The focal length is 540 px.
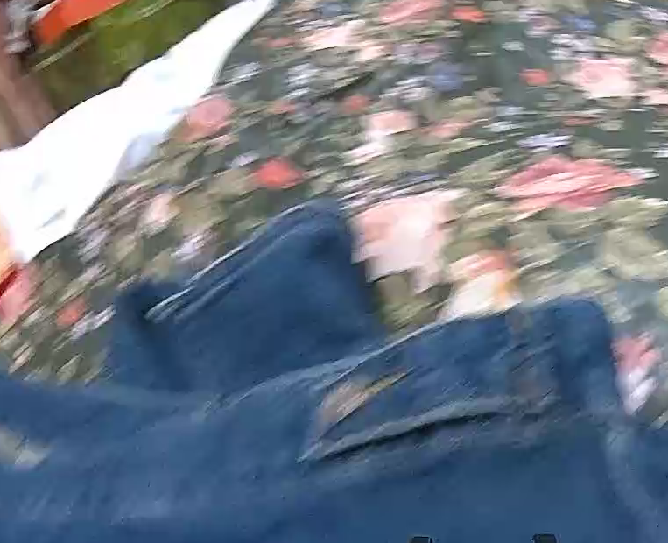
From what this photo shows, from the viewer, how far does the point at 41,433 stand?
285 mm

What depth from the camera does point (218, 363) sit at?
252mm

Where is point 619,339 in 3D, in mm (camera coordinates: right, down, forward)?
(99, 21, 169)

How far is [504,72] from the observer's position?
0.419 m

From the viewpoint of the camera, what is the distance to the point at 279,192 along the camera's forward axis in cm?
33.4

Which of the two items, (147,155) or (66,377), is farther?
(147,155)

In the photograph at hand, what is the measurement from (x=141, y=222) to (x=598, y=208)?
0.306m

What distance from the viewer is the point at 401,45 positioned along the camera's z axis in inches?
17.88

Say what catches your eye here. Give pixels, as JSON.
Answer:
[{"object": "floral bedspread", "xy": [653, 109]}]

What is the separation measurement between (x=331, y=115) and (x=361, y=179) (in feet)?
0.386

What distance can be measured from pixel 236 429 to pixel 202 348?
0.060 metres

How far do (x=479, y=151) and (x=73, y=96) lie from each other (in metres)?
1.530

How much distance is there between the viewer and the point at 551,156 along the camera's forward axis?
0.255 metres

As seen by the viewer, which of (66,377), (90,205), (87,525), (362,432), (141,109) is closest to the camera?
(362,432)

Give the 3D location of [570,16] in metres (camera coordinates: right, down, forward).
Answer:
(0.190, -0.247, 0.423)

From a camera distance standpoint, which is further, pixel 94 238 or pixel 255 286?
pixel 94 238

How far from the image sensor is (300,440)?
186 millimetres

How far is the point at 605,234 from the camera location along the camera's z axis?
193 millimetres
